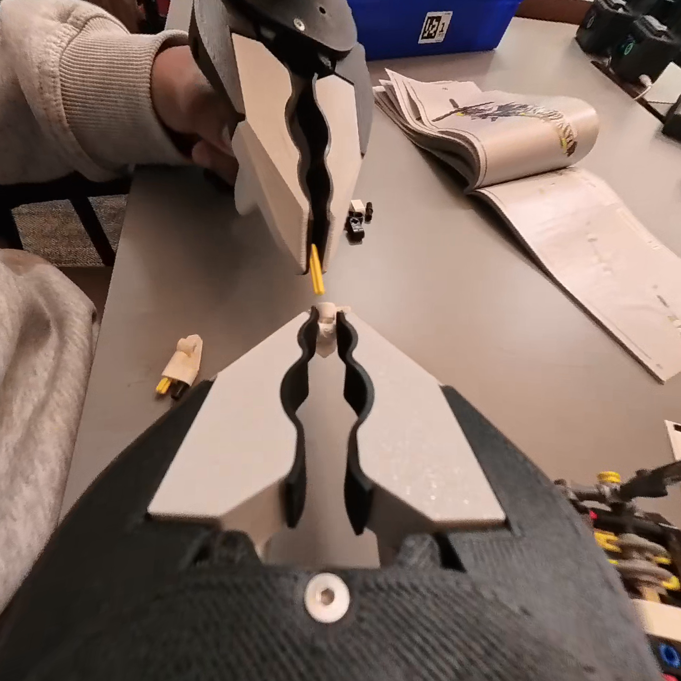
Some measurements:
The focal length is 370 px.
Operator: Which lies at the greater depth: the spot at (320,95) or the spot at (307,354)?
A) the spot at (320,95)
B) the spot at (307,354)
Robot: A
Operator: Tell me: the spot at (524,668) or the spot at (129,225), which is nearer the camera?
A) the spot at (129,225)
B) the spot at (524,668)
Robot: B
Operator: How much is the distance from the spot at (37,286) to the spot at (307,354)?
A) 35.9 cm
B) 21.5 cm
Robot: B
Operator: Which is the closer of the two, the spot at (253,462) or the spot at (216,149)?
A) the spot at (253,462)
B) the spot at (216,149)
Robot: A
Operator: The spot at (320,95) is how far from the spot at (253,462)?
A) 163.7 cm
B) 17.2 cm
C) 36.4 cm
D) 77.2 cm
Robot: B
